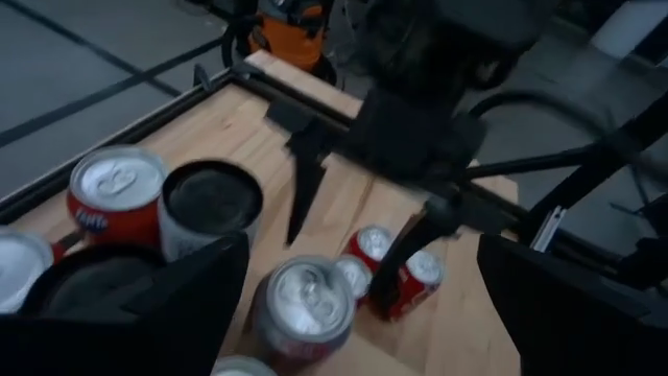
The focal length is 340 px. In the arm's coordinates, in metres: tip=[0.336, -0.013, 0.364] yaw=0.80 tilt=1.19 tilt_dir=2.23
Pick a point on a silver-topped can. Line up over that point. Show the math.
Silver-topped can: pixel (370, 241)
Where the gripper would land: below the image
Error right in the image ≈ 0.115 m
Error up in the image ≈ 0.208 m
Image right, in the arm's axes = (cos(yaw), sin(yaw)) = (cos(0.80), sin(0.80)) = (0.697, 0.717)
Image up, in the arm's axes = (-sin(yaw), cos(yaw)) = (-0.717, 0.697)
Move = error right · image right + error up · image up = 0.115 · (0.697, 0.717) + 0.208 · (-0.717, 0.697) = (-0.069, 0.227) m
Target = tip + move = (0.336, -0.013) + (-0.069, 0.227) = (0.267, 0.214) m
Length of the move = √((-0.069)² + 0.227²) = 0.237 m
Lined up before the move (within 0.02 m)? 0.237 ≥ 0.02, so no
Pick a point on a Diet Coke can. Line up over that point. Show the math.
Diet Coke can: pixel (303, 309)
Where the gripper would land: below the image
Error right in the image ≈ 0.003 m
Error up in the image ≈ 0.029 m
Image right, in the arm's axes = (cos(yaw), sin(yaw)) = (cos(0.80), sin(0.80)) = (0.697, 0.717)
Image up, in the arm's axes = (-sin(yaw), cos(yaw)) = (-0.717, 0.697)
Move = error right · image right + error up · image up = 0.003 · (0.697, 0.717) + 0.029 · (-0.717, 0.697) = (-0.019, 0.022) m
Target = tip + move = (0.336, -0.013) + (-0.019, 0.022) = (0.317, 0.009) m
Length of the move = √((-0.019)² + 0.022²) = 0.029 m
Lined up before the move (within 0.02 m)? 0.029 ≥ 0.02, so no
